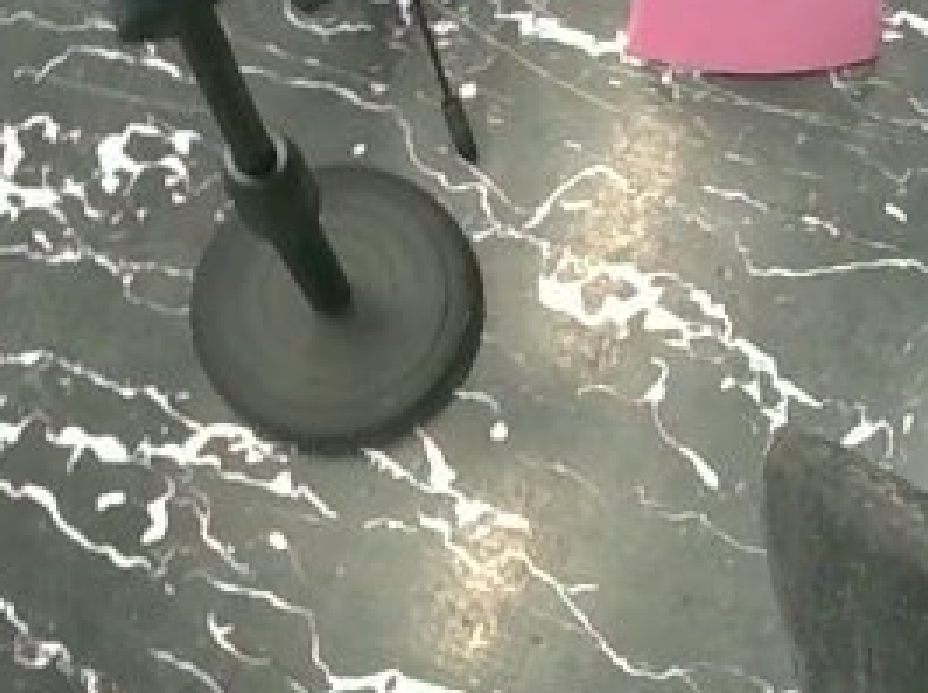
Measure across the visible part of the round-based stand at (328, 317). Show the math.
True span ≈ 10.8 cm
Endpoints: (212, 376), (472, 246)
Span in the image = √((472 − 212)² + (376 − 246)²) = 291 px
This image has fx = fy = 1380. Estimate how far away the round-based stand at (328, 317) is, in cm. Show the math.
Depth = focal length × true span / span in the image = 1380 × 10.8 / 291 = 51.2 cm
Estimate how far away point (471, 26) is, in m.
0.550
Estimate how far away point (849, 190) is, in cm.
50.2
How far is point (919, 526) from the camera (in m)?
0.110
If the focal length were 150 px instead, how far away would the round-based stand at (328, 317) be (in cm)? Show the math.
Depth = focal length × true span / span in the image = 150 × 10.8 / 291 = 5.6 cm
